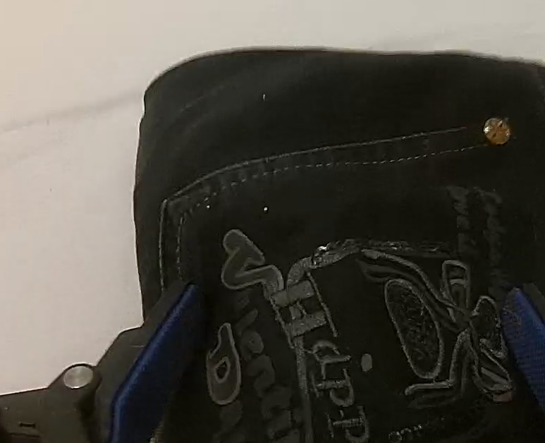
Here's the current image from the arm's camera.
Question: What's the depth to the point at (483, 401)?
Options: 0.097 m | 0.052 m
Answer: 0.097 m

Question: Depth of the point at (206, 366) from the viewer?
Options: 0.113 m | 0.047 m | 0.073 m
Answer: 0.113 m

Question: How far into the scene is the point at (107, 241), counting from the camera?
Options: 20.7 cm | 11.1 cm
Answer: 20.7 cm

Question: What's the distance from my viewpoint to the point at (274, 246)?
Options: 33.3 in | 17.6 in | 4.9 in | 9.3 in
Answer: 4.9 in

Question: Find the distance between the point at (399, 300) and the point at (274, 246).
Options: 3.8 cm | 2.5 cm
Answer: 3.8 cm

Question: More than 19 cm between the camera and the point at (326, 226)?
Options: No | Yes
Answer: No

